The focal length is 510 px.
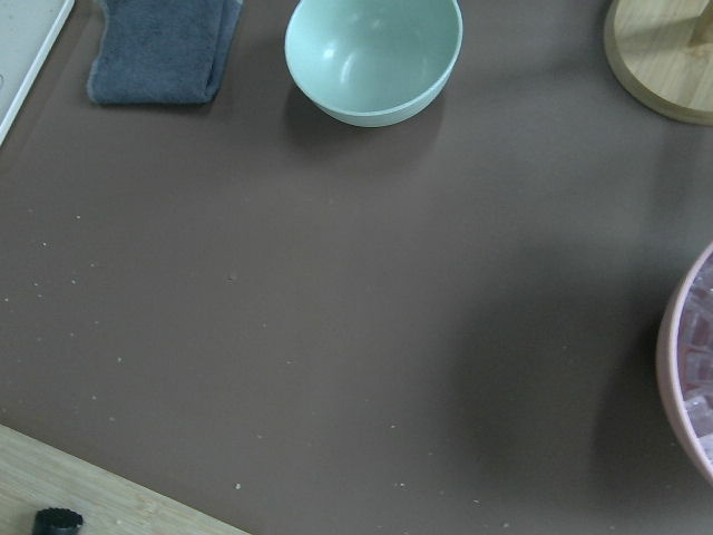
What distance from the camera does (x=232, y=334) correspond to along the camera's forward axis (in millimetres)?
411

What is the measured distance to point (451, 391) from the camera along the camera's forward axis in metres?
0.373

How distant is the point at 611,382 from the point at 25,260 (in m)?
0.492

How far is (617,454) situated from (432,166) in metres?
0.246

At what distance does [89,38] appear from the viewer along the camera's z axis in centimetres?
50.5

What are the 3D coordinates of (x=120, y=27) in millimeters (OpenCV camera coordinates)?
(-227, -228, 492)

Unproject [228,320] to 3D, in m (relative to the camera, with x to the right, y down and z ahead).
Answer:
(-0.104, 0.044, 0.414)

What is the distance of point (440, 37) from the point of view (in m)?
0.399

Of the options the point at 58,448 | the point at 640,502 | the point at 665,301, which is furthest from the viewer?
the point at 58,448

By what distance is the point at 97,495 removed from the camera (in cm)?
38.3

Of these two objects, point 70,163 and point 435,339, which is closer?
point 435,339

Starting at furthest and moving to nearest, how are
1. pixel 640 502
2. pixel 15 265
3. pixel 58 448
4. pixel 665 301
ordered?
pixel 15 265 > pixel 58 448 > pixel 665 301 > pixel 640 502

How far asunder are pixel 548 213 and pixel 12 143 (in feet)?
1.613

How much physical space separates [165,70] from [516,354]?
0.389m

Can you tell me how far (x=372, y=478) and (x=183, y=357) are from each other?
176 millimetres

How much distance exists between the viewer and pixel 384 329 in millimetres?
391

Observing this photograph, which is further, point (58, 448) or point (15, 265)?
point (15, 265)

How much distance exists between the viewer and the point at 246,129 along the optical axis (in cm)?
45.1

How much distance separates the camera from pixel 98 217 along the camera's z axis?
17.97 inches

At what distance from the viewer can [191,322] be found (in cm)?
41.9

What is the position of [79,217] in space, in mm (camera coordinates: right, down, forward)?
(-248, -43, 460)

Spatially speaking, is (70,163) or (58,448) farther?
(70,163)

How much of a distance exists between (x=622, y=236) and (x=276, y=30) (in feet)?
1.123
